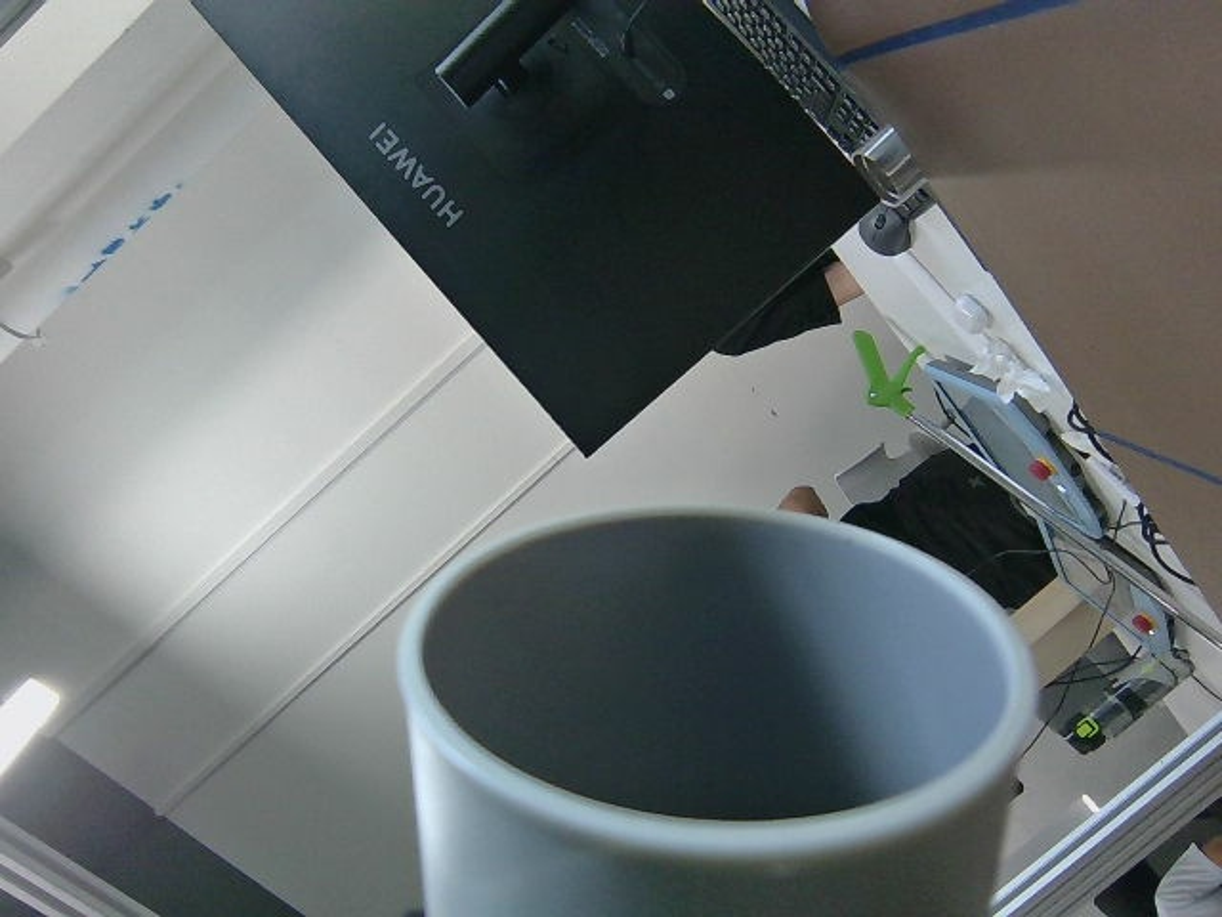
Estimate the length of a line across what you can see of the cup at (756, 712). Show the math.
Physical size ≈ 7.4 cm
Endpoints: (407, 712), (1033, 712)
Apparent size = 1033 - 407 = 626 px
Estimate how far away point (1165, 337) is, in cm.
57.6
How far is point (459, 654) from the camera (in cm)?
12.2
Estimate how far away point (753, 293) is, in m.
0.711
